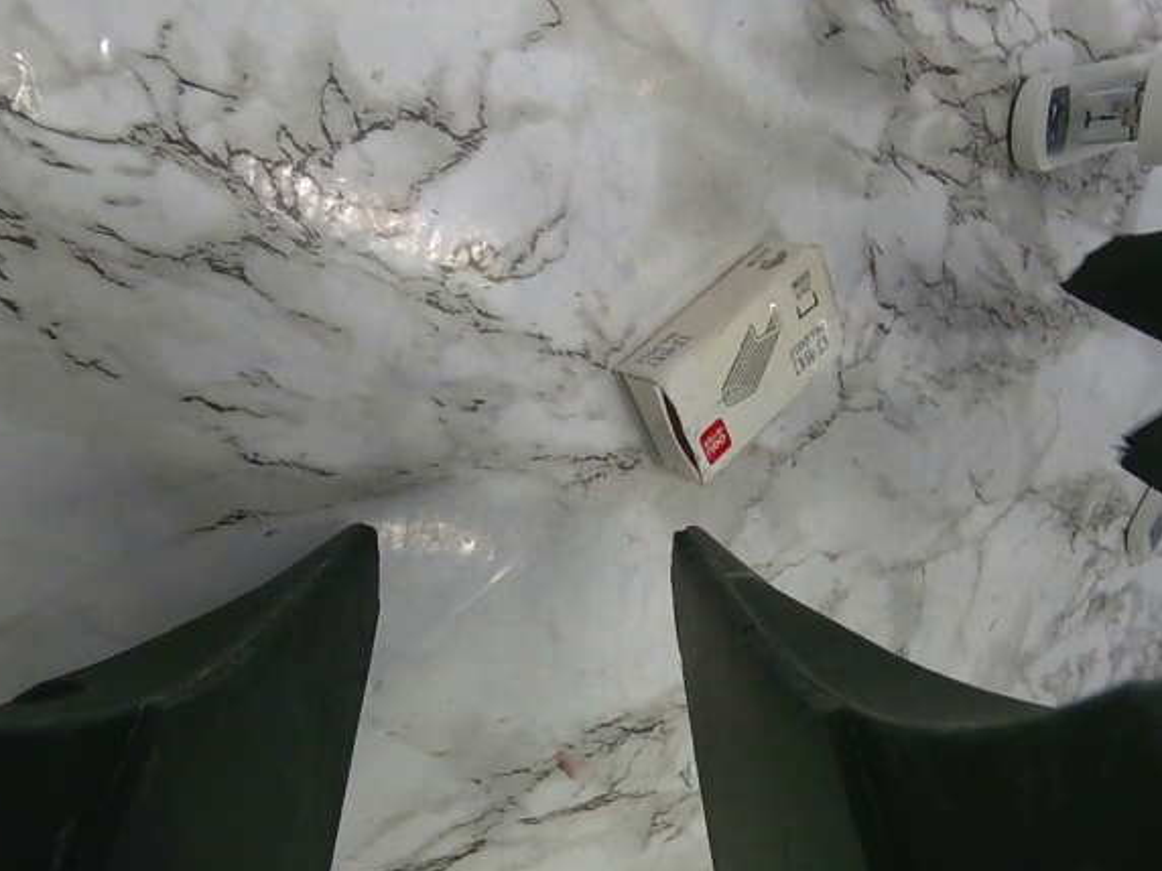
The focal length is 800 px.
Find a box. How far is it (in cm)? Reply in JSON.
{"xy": [744, 350], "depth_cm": 18.0}
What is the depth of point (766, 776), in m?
0.082
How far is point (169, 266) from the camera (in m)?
0.123
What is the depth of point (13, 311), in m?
0.112
